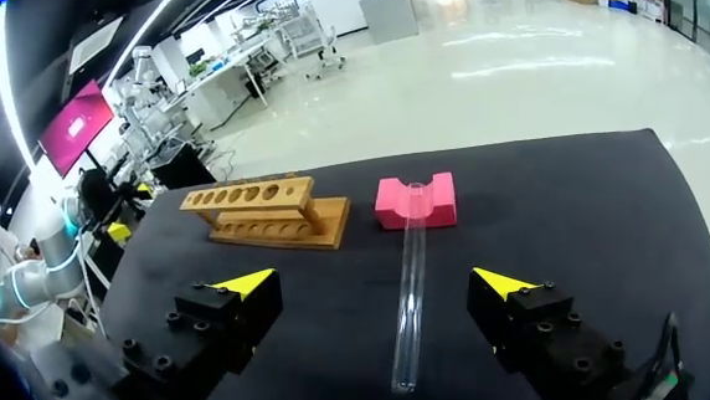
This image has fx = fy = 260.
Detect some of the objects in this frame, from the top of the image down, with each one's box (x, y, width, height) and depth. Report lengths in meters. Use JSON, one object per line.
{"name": "white office chair", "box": [276, 14, 69, 66], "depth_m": 2.834}
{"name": "white desk", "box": [186, 37, 83, 71], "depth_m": 2.829}
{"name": "white office chair", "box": [247, 47, 37, 45], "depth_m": 3.583}
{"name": "white desk", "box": [180, 67, 69, 62], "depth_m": 3.084}
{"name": "pink block", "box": [375, 173, 82, 57], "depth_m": 0.249}
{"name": "wooden test tube rack", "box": [180, 176, 170, 74], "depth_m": 0.338}
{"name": "clear glass test tube", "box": [391, 184, 35, 210], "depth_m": 0.176}

